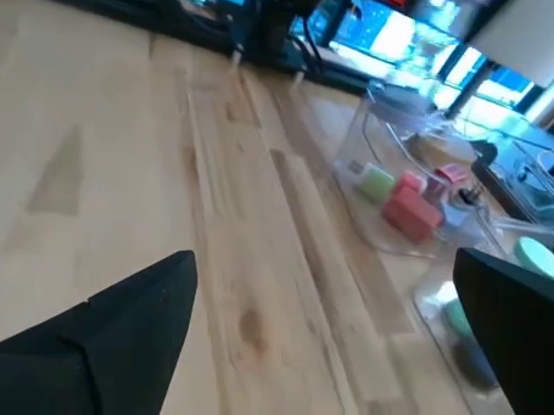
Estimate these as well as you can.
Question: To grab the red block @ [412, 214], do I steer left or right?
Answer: Right

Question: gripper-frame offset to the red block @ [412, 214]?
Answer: 0.116 m to the right, 0.116 m down, 0.303 m forward

